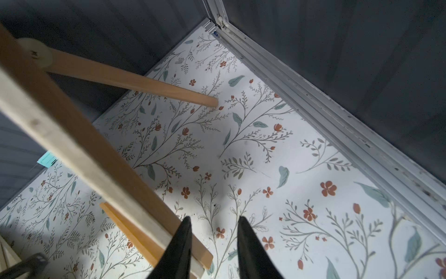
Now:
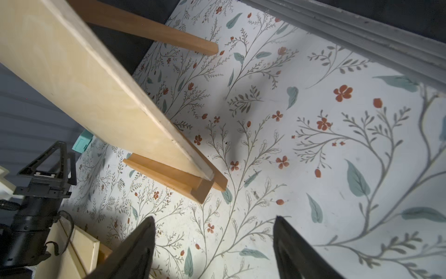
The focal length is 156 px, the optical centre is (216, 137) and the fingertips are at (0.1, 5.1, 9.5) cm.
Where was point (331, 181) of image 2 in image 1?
[312, 277]
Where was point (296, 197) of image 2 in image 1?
out of view
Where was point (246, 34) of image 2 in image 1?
[246, 98]
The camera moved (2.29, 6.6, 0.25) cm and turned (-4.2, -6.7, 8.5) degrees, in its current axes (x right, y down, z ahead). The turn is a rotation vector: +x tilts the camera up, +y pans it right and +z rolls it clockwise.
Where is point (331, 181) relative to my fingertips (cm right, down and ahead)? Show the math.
Same point in image 1: (312, 277)
Lens distortion: small, but non-square pixels can throw off triangulation
Depth by eye ≈ 15.6 cm
Right of the camera ≈ 11.6 cm
Down from the camera ≈ 4.2 cm
Offset = (right, down, depth) − fingertips = (11.6, 4.2, 15.6) − (0.1, 5.1, 9.5) = (11.5, -0.9, 6.1) cm
Would the fingertips close on that exact spot? no
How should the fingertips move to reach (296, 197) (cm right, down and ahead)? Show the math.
Same point in image 1: out of view, so can't triangulate
Depth by eye ≈ 17.0 cm
Right of the camera ≈ 8.7 cm
Down from the camera ≈ 6.1 cm
Offset = (right, down, depth) − fingertips = (8.7, 6.1, 17.0) − (0.1, 5.1, 9.5) = (8.6, 1.0, 7.5) cm
Would the fingertips close on that exact spot? no
